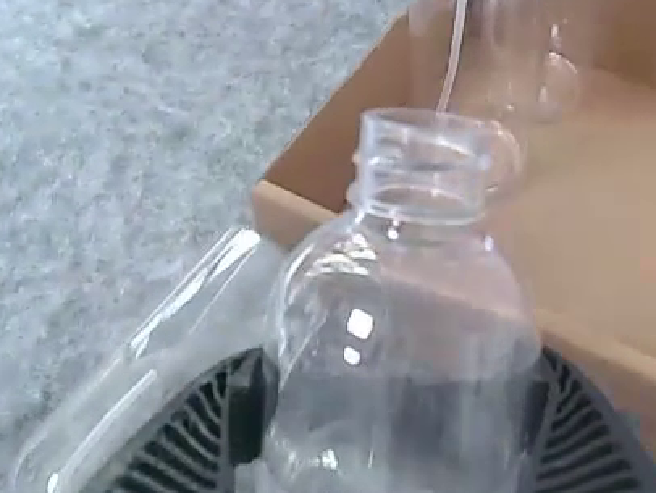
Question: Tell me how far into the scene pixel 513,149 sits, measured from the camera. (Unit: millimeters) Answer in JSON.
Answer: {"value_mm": 268}

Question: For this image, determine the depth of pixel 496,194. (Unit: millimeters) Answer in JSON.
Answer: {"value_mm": 259}

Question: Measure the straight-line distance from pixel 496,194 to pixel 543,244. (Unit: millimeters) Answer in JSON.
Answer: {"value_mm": 26}

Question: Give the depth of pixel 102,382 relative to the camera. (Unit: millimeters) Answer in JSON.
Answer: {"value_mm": 235}

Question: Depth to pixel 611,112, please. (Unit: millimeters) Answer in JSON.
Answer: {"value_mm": 274}

